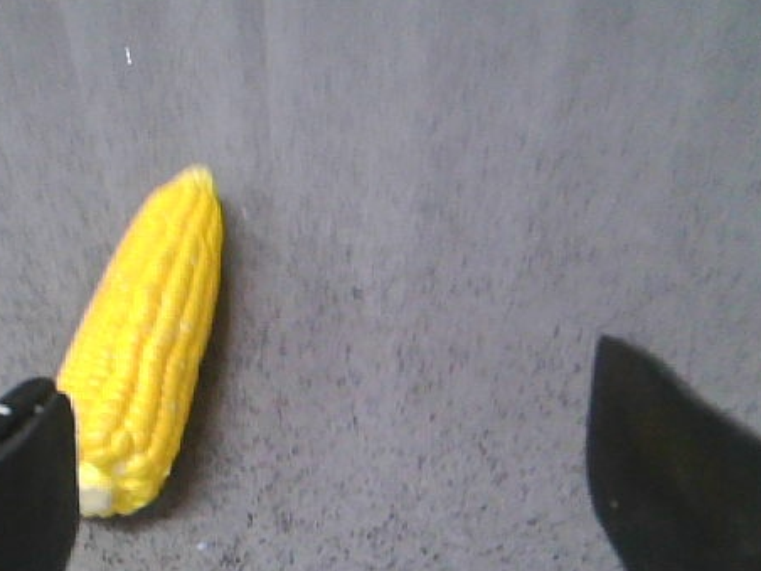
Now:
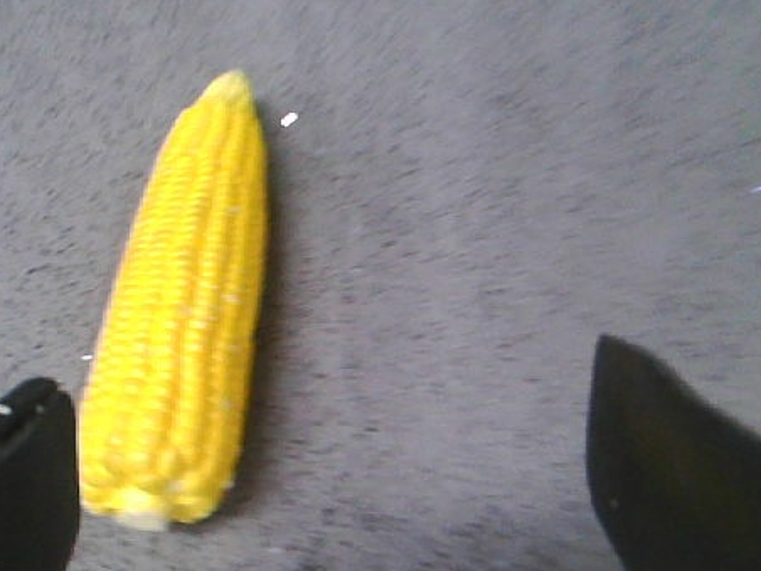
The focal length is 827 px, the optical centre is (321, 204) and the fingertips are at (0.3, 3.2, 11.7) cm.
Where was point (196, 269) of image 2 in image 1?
[158, 300]
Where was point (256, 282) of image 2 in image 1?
[207, 323]
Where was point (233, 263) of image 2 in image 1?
[189, 302]
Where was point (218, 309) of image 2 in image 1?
[173, 333]
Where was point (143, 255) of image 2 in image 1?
[114, 287]
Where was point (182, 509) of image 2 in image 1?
[124, 495]
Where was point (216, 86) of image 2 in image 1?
[186, 174]
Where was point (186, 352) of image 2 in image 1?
[143, 360]
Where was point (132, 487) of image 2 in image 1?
[85, 462]
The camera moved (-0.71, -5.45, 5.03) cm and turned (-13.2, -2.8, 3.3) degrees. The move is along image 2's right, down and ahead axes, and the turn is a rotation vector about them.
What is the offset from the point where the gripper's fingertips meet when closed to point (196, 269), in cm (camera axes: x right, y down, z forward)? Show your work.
Match in image 1: (158, 300)
Lens distortion: small
Corrected for the turn = (158, 300) rotated by (13.2, 2.8, -3.3) degrees = (200, 117)
Parallax in y = 117 - 269 = -152 px
Pixels from centre = 117 - 204 = -87 px
Depth = (focal length * move down - pixels from centre * move ahead) / parallax = (827 * (-5.45) - (-87) * 5.03) / (-152) = (-4507.15 - (-437.61)) / (-152) = -4069.54 / (-152) = 26.8 cm
Right of the camera = (x - centre x) * depth / focal length = (196 - 321) * 26.8 / 827 = -4.1 cm
Down from the camera = (y - centre y) * depth / focal length = (269 - 204) * 26.8 / 827 = 2.1 cm
From the fingertips = (right, down, depth) - fingertips = (-4.1, 2.1, 26.8) - (0.3, 3.2, 11.7) = (-4.4, -1.1, 15.1) cm
Would closing now pinch that exact spot? no
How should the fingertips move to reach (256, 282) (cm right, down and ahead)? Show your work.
Match in image 1: (207, 323)
Lens distortion: small
Corrected for the turn = (207, 323) rotated by (13.2, 2.8, -3.3) degrees = (250, 137)
Parallax in y = 137 - 282 = -145 px
Pixels from centre = 137 - 204 = -67 px
Depth = (focal length * move down - pixels from centre * move ahead) / parallax = (827 * (-5.45) - (-67) * 5.03) / (-145) = (-4507.15 - (-337.01)) / (-145) = -4170.14 / (-145) = 28.8 cm
Right of the camera = (x - centre x) * depth / focal length = (256 - 321) * 28.8 / 827 = -2.3 cm
Down from the camera = (y - centre y) * depth / focal length = (282 - 204) * 28.8 / 827 = 2.7 cm
From the fingertips = (right, down, depth) - fingertips = (-2.3, 2.7, 28.8) - (0.3, 3.2, 11.7) = (-2.6, -0.5, 17.1) cm
Would closing now pinch that exact spot? no
